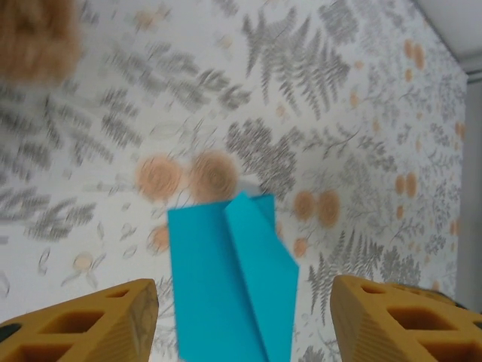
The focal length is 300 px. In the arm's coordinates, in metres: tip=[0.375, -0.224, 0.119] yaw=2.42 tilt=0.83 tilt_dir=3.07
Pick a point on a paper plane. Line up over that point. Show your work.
Paper plane: pixel (230, 279)
Where the gripper would land: (126, 245)
Error right in the image ≈ 0.078 m
Error up in the image ≈ -0.037 m
Image right, in the arm's axes = (cos(yaw), sin(yaw)) = (cos(2.42), sin(2.42)) = (-0.751, 0.661)
Image up, in the arm's axes = (-sin(yaw), cos(yaw)) = (-0.661, -0.751)
Move = error right × image right + error up × image up = 0.078 × (-0.751, 0.661) + (-0.037) × (-0.661, -0.751) = (-0.034, 0.079) m
New position = tip + move = (0.375, -0.224) + (-0.034, 0.079) = (0.341, -0.145) m
Distance to move = √((-0.034)² + 0.079²) = 0.086 m
Lined up to begin with (within 0.02 m)? 0.086 ≥ 0.02, so no
